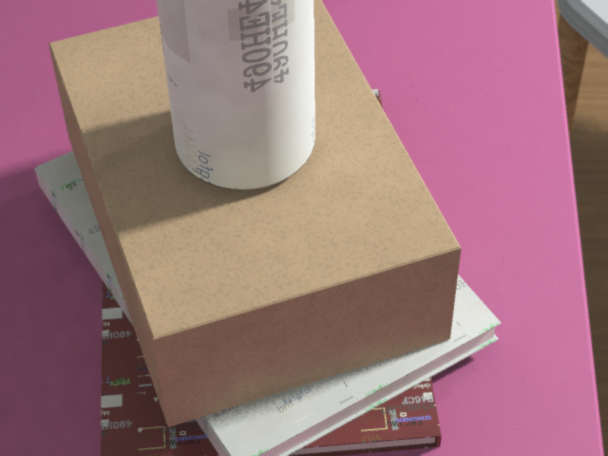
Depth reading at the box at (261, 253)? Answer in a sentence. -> I'd estimate 59.3 cm.
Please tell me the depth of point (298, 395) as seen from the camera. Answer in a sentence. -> The camera is 62.9 cm from point (298, 395).
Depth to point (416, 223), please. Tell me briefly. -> Roughly 60.3 cm from the viewpoint.
